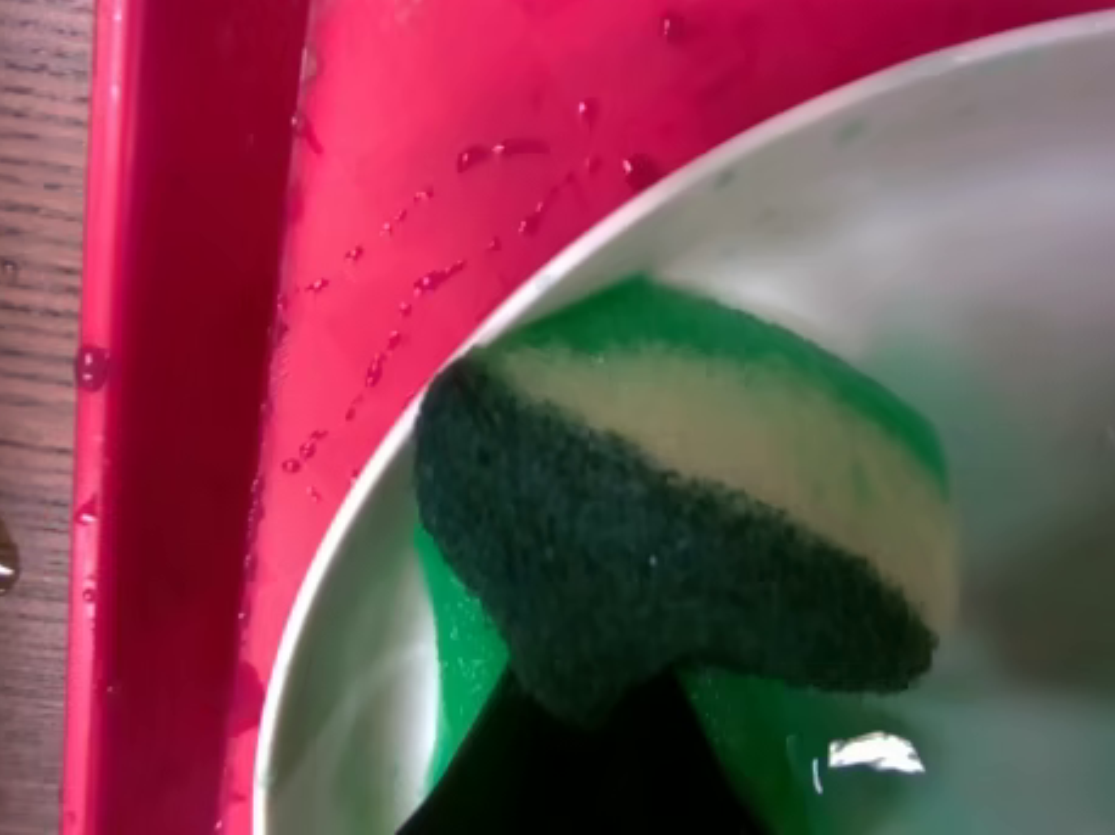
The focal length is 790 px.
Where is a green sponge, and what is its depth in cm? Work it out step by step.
Location: (682, 483)
Edges: (631, 284), (698, 667)
Size in the image = √((698 − 631)² + (667 − 284)²) = 389 px
Physical size ≈ 4.1 cm
Distance = focal length × physical size / size in the image = 790 × 4.1 / 389 = 8.3 cm
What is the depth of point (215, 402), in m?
0.090
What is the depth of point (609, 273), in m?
0.083
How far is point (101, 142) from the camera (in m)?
0.071
